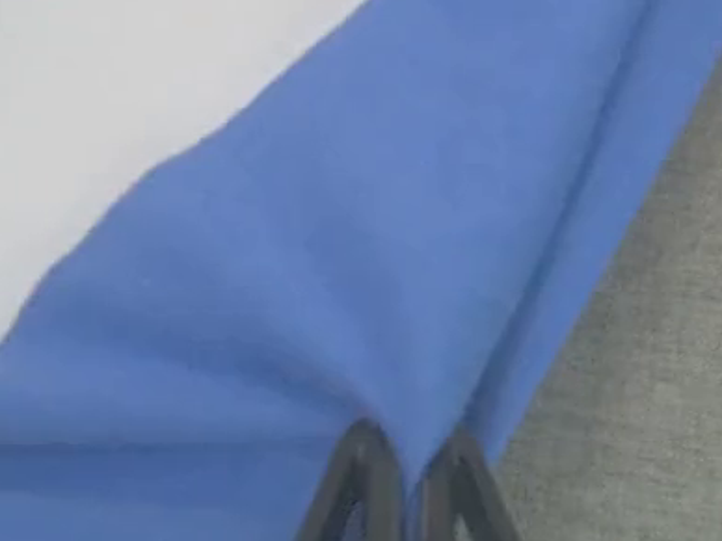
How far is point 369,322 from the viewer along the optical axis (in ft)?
0.372

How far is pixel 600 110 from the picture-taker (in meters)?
0.143

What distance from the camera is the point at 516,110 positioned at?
0.132 m

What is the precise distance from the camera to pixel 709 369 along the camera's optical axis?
0.440 feet

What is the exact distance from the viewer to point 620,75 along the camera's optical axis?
149mm

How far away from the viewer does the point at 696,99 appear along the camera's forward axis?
0.156 m

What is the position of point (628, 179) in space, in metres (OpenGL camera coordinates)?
(0.042, 0.014, -0.145)

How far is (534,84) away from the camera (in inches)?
5.31

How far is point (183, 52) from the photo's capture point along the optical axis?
0.182 meters

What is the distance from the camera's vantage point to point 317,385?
11.4 cm

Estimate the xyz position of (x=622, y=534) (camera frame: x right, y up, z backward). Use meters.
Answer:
(0.037, -0.037, -0.125)

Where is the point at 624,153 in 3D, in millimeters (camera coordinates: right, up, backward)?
(42, 18, -147)
